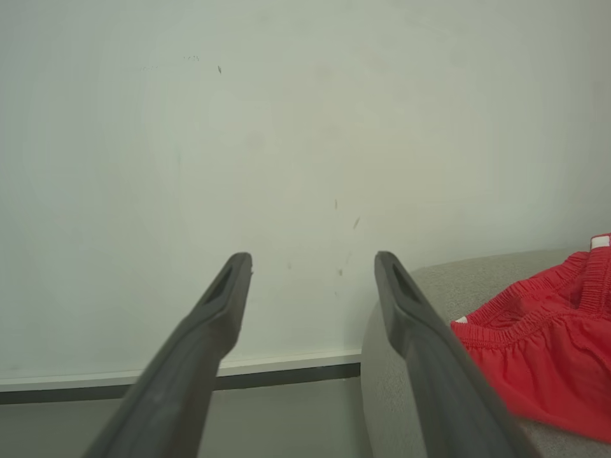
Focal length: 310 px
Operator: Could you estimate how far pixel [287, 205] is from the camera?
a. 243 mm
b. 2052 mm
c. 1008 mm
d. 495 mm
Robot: d
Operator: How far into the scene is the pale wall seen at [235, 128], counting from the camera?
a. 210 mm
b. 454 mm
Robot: b
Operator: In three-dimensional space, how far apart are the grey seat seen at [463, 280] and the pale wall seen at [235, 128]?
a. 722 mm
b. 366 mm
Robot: b
